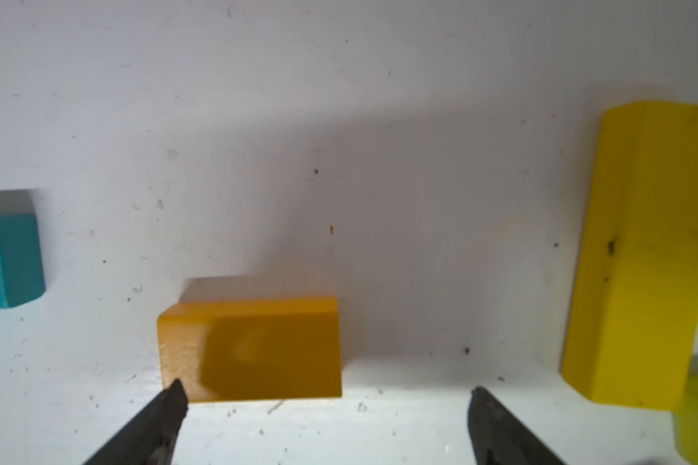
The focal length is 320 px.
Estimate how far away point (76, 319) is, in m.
0.12
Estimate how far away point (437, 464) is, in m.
0.12
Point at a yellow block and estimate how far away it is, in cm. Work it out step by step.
Location: (659, 176)
Endpoints: (620, 404), (672, 104)
Apparent size = sqrt((672 - 620)^2 + (404 - 104)^2) = 304 px
True size: about 9.0 cm
Depth = focal length * true size / apparent size = 320 * 9.0 / 304 = 9.5 cm
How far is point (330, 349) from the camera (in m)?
0.10
